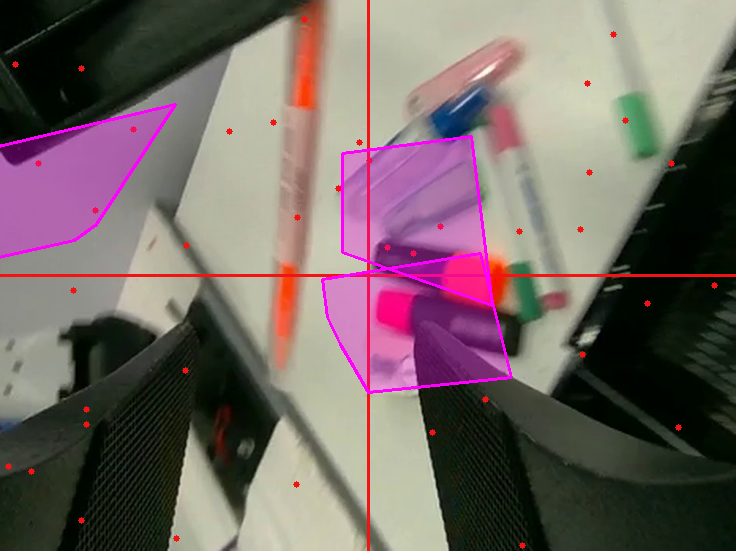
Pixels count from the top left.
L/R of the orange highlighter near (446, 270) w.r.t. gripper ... right
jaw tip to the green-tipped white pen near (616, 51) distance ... 10 in
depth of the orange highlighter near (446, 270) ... 14 in
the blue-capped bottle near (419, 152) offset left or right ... right: 3 in
